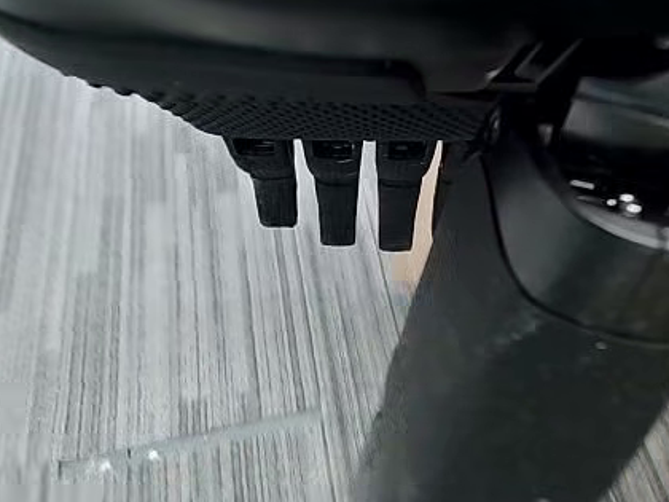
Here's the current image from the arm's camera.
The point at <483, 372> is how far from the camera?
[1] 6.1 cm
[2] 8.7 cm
[1]

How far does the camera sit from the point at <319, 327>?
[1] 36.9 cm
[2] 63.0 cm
[2]

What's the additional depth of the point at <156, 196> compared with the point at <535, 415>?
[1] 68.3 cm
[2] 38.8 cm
[1]

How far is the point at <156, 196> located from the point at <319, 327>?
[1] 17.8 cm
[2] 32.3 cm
[2]

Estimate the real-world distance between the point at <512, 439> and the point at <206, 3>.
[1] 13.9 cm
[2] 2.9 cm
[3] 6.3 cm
[3]

